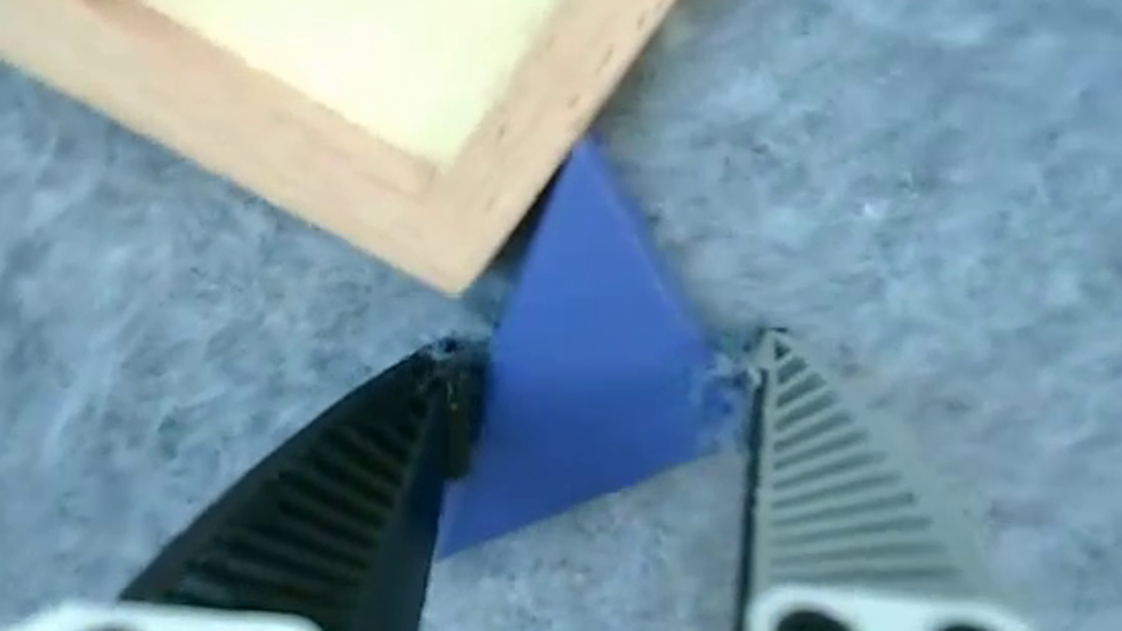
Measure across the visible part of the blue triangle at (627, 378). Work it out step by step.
True span ≈ 2.8 cm
Edge pixels: (491, 340), (705, 401)
Apparent span = √((705 − 491)² + (401 − 340)²) = 223 px
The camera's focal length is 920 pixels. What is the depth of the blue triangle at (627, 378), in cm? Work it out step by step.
Distance = focal length × true span ÷ apparent span = 920 × 2.8 ÷ 223 = 11.6 cm
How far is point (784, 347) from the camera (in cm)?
11.5
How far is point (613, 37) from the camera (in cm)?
9.6
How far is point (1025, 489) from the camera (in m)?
0.130
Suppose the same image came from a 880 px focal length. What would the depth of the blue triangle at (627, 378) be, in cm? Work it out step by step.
Distance = focal length × true span ÷ apparent span = 880 × 2.8 ÷ 223 = 11.0 cm
